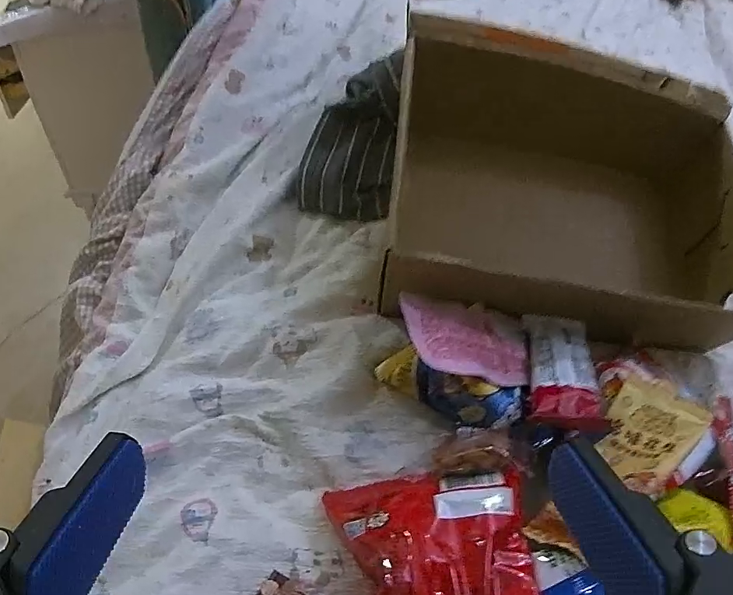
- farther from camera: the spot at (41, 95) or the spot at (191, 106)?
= spot at (41, 95)
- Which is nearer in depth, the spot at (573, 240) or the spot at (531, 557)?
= spot at (531, 557)
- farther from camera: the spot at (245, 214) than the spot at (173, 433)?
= yep
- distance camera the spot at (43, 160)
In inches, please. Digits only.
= 47.0
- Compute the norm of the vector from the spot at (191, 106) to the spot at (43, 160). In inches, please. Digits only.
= 45.5
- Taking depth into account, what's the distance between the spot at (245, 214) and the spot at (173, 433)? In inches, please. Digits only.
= 7.1
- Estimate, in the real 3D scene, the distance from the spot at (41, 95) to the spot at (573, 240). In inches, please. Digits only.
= 36.3
